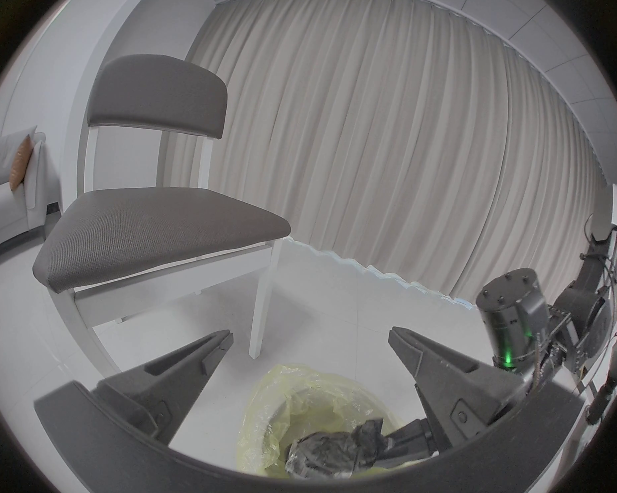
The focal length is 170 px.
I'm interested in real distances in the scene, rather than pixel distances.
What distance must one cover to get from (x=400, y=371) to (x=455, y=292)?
1074 millimetres

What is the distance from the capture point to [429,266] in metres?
1.237

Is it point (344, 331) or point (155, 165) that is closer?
point (344, 331)

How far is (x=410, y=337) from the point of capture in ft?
0.236

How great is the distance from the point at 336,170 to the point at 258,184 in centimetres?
68.1

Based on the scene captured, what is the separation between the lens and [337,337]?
647 mm

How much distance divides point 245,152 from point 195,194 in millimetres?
1275

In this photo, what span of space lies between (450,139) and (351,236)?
43.89 inches

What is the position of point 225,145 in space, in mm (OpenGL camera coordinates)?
(-777, 956, -1383)

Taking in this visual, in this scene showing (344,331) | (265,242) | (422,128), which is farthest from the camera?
(422,128)

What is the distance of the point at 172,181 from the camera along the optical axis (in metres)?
1.638

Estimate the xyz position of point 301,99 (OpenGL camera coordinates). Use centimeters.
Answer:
(-5.7, 123.3, -117.0)

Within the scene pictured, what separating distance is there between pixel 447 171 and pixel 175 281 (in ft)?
5.237

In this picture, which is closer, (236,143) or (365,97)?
(365,97)

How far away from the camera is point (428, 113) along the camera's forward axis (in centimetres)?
94.5

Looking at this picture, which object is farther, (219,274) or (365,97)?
(365,97)

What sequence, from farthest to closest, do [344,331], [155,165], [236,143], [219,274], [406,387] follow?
1. [155,165]
2. [236,143]
3. [344,331]
4. [406,387]
5. [219,274]

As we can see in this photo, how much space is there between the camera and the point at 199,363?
6.0cm

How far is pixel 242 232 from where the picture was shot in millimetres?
228

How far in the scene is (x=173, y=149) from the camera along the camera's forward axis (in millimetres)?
1542

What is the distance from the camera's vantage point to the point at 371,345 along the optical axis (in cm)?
64.1

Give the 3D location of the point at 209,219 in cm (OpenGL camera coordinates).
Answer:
(-14.6, 4.0, -23.2)

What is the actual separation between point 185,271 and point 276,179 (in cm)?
134.5
